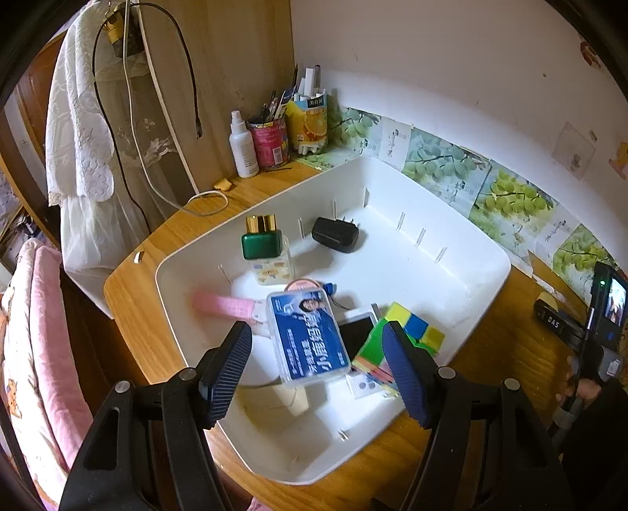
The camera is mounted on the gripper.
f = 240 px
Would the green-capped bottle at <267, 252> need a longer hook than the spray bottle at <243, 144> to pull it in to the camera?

No.

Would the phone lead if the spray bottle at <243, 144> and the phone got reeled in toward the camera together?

Yes.

